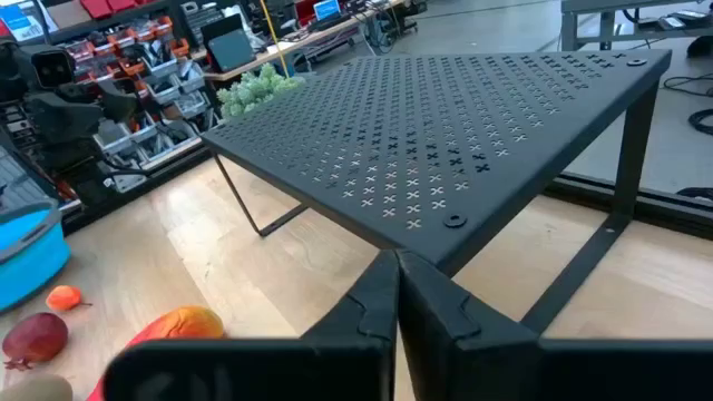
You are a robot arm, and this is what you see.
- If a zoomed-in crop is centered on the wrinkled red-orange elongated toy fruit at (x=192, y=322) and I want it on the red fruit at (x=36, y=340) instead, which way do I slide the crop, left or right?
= left
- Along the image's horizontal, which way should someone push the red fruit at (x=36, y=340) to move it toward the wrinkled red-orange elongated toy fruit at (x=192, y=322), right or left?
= right
